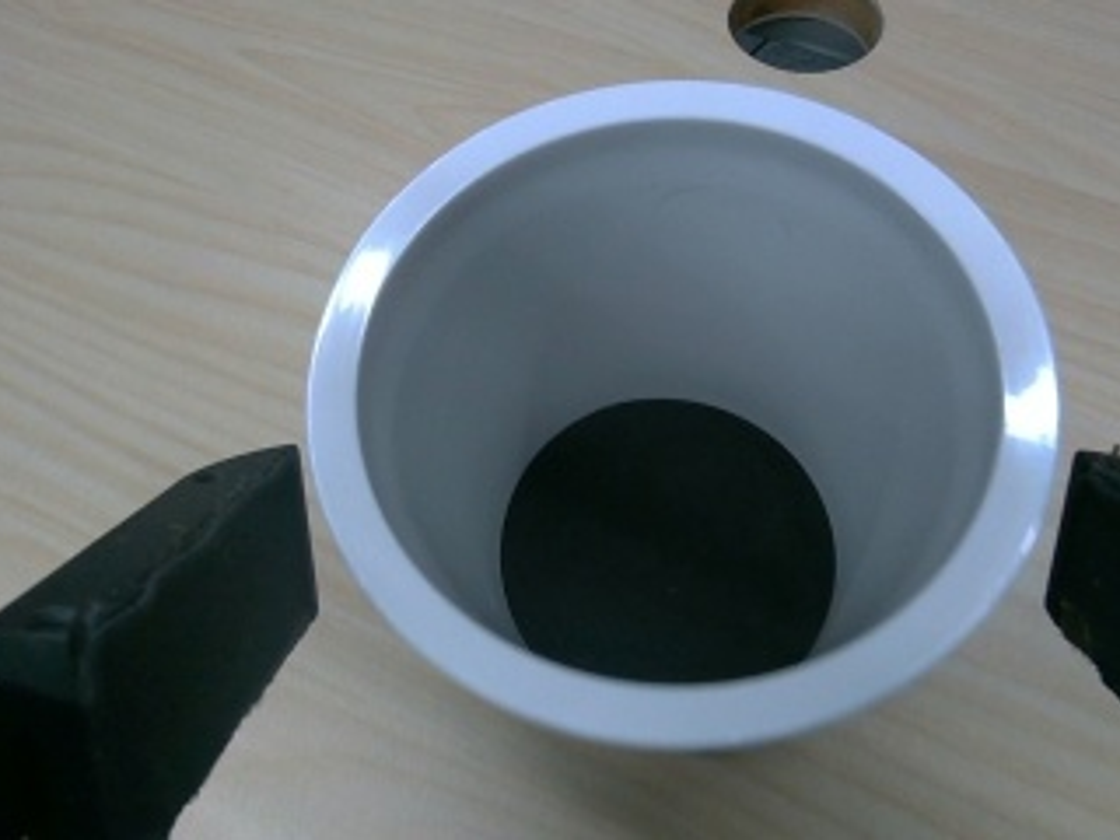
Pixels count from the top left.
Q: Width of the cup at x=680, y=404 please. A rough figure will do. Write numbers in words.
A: four inches
